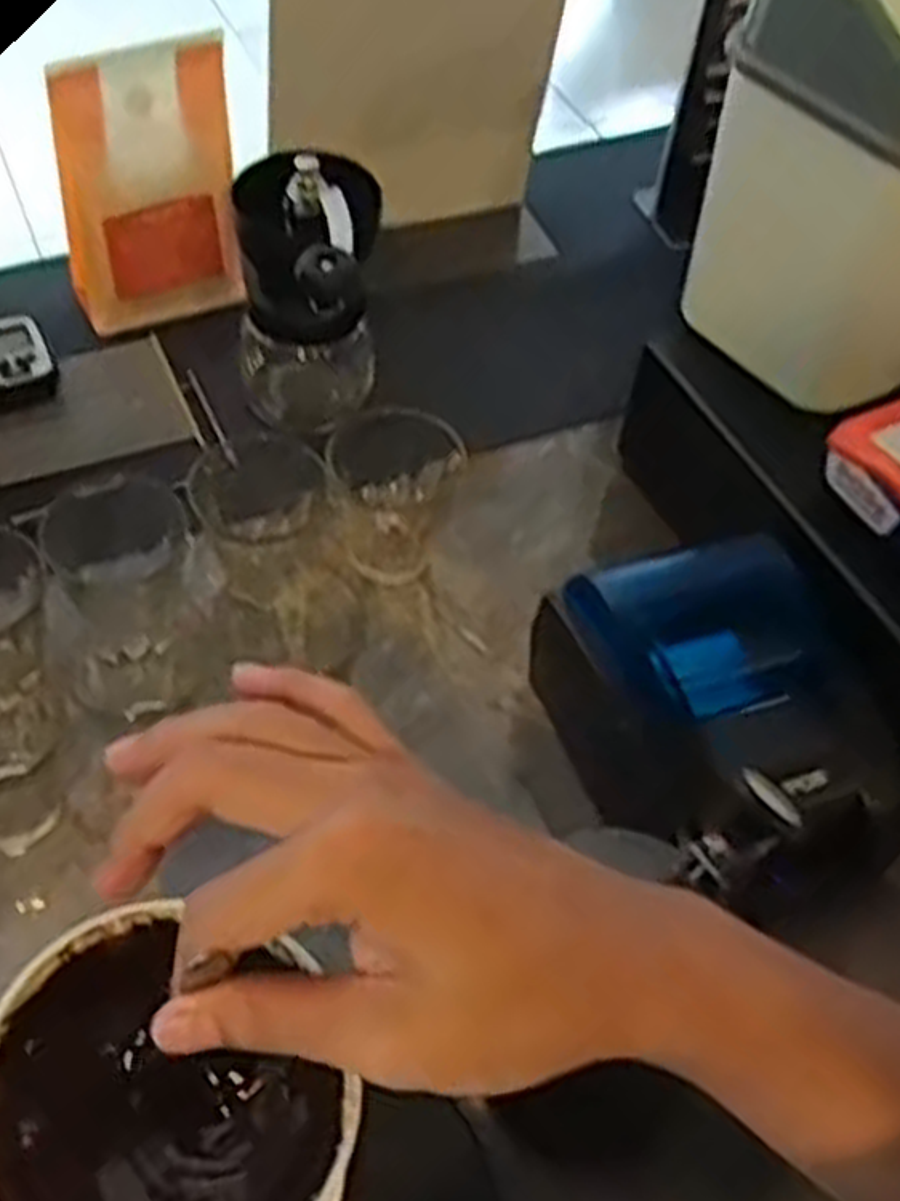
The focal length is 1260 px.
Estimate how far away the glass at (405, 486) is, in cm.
74.9
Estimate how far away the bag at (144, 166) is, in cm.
84.1
